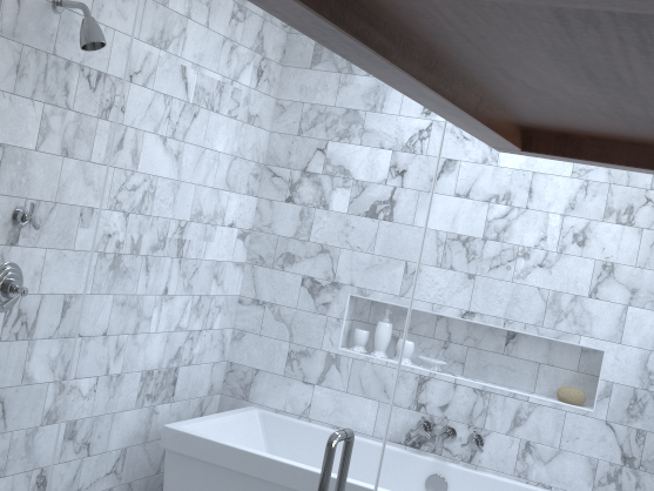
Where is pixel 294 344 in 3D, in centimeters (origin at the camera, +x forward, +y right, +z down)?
(637, -20, 60)

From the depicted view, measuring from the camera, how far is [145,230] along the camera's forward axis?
6.10 metres

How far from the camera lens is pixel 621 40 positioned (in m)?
0.53

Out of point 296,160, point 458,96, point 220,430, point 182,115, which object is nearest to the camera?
point 458,96

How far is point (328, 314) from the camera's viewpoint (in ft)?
21.1

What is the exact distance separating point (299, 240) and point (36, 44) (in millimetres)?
2052

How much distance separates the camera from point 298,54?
24.4 feet

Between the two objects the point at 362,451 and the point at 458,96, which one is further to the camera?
the point at 362,451

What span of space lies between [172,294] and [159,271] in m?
0.15

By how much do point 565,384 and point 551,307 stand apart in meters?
0.46

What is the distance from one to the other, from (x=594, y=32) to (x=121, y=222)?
18.5ft

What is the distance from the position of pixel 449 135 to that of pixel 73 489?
3318 mm

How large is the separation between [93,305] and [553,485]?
274 cm

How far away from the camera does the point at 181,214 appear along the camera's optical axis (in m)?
6.34

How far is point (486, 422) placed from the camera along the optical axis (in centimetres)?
604

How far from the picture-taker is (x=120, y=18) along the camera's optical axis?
259 inches

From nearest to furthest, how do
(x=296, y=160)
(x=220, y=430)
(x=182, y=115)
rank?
(x=220, y=430) < (x=182, y=115) < (x=296, y=160)

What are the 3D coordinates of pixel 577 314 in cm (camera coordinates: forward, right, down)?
(635, 149, 41)

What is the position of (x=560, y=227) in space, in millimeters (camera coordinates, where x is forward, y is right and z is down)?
(6608, 1451, -116)

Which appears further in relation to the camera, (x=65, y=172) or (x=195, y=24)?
(x=195, y=24)

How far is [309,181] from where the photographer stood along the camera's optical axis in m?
6.92

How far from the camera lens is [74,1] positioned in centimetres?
637

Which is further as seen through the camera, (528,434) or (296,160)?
(296,160)
